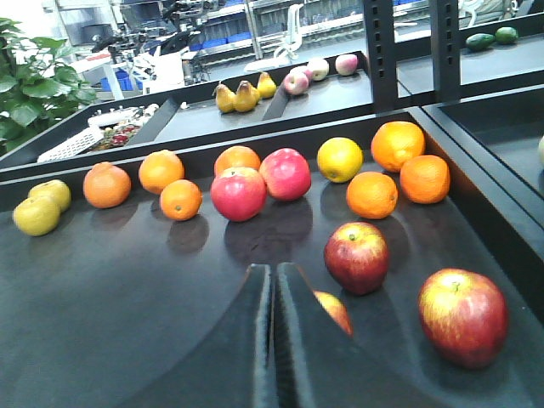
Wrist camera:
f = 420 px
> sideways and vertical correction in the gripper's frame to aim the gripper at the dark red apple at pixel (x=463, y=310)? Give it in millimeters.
Right by 164 mm and down by 150 mm
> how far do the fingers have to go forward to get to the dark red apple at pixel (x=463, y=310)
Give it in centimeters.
19 cm
